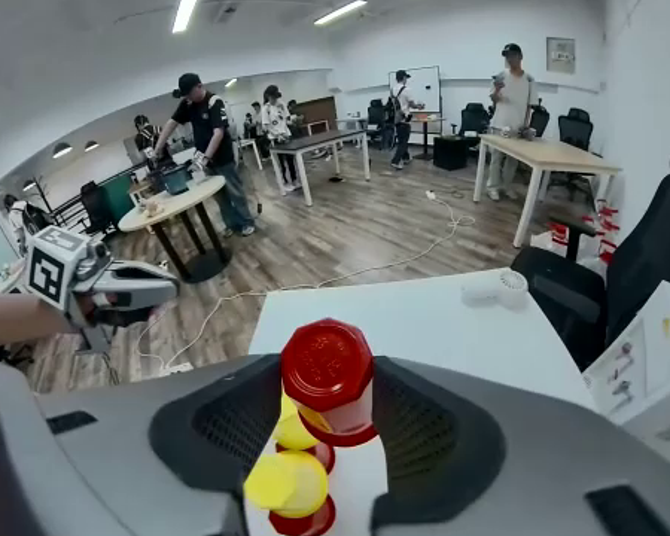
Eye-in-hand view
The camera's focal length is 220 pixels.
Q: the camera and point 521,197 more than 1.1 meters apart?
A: yes
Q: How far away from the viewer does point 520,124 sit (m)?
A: Close to 1.61 meters.
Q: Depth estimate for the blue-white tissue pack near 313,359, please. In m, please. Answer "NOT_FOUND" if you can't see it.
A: NOT_FOUND
